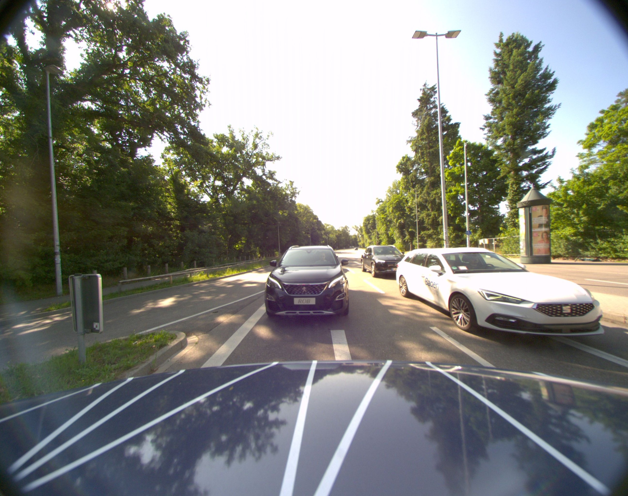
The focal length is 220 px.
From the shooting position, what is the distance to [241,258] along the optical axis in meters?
29.4

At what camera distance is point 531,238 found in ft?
50.1

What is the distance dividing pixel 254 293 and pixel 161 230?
637 inches

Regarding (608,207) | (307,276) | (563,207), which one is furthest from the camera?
(563,207)

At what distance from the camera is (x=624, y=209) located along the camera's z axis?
14.4 meters

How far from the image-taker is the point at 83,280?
12777 mm

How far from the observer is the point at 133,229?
54.1 feet

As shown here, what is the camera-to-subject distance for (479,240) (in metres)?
29.7

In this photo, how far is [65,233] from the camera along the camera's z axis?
1281 cm

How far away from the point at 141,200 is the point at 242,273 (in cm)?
953

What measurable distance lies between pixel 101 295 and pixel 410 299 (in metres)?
12.8

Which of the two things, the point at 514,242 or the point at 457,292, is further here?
the point at 514,242

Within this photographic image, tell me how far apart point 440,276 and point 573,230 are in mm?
20659

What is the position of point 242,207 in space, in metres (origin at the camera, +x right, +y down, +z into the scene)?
(-9.68, -5.67, 29.38)

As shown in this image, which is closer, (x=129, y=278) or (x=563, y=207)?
(x=129, y=278)

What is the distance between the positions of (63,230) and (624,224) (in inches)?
1321

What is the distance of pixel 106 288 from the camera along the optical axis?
11957 mm

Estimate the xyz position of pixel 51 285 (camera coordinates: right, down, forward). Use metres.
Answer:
(-13.52, 1.80, 11.31)

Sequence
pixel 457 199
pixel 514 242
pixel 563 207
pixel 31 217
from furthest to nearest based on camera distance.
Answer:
pixel 457 199
pixel 514 242
pixel 563 207
pixel 31 217

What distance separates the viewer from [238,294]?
8820 mm

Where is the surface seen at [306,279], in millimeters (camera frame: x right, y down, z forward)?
(-198, 621, 4734)

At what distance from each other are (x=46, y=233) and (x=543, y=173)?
134ft

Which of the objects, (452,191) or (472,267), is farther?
(452,191)
